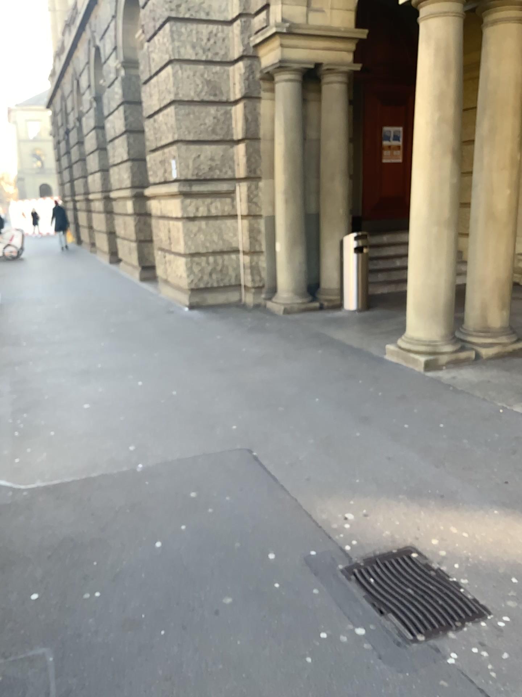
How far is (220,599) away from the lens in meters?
2.40

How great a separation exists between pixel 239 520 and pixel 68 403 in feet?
7.19

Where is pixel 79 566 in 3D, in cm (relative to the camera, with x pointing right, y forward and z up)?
(-80, 260, -100)

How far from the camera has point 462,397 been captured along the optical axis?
448 centimetres

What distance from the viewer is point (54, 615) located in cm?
229

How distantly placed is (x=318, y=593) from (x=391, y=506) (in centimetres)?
81

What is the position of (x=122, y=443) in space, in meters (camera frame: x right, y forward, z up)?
(-0.91, 3.89, -0.68)

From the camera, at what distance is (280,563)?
2635mm

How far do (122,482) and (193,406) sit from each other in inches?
49.5

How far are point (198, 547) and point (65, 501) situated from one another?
0.88 m

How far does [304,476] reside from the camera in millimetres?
3428

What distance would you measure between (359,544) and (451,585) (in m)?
0.46

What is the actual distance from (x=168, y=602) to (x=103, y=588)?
0.30m

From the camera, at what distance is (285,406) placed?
4.52 meters

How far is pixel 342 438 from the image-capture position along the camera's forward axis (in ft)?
12.8

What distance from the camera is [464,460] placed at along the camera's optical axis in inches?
138

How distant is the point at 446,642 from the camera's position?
2.16 meters

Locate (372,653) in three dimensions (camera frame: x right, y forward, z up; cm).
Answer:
(41, 212, -113)
